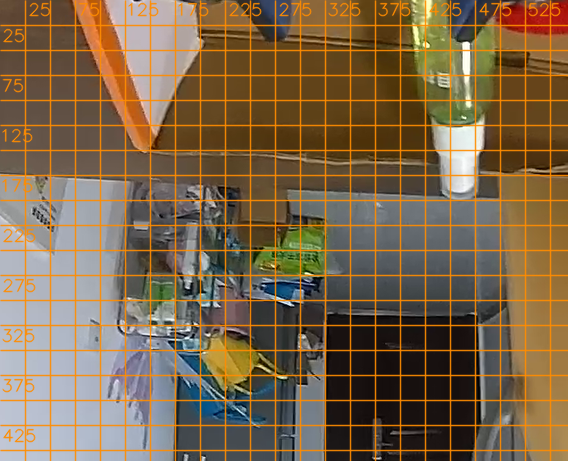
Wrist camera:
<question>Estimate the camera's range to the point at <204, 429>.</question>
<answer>The camera is 2.80m from the point at <204, 429>.</answer>
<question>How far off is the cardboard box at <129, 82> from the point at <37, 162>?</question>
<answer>Somewhere around 0.29m.</answer>
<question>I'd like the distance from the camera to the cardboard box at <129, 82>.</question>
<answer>It's 0.23m away.</answer>
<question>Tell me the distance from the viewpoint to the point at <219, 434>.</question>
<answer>Looks like 2.79m.</answer>
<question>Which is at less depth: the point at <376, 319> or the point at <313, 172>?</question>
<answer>The closer one is the point at <313, 172>.</answer>
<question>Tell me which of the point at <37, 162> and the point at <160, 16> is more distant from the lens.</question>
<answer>The point at <37, 162> is the farther one.</answer>
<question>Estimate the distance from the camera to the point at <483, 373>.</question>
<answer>Roughly 4.35m.</answer>
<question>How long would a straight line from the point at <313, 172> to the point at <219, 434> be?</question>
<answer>Close to 2.54m.</answer>
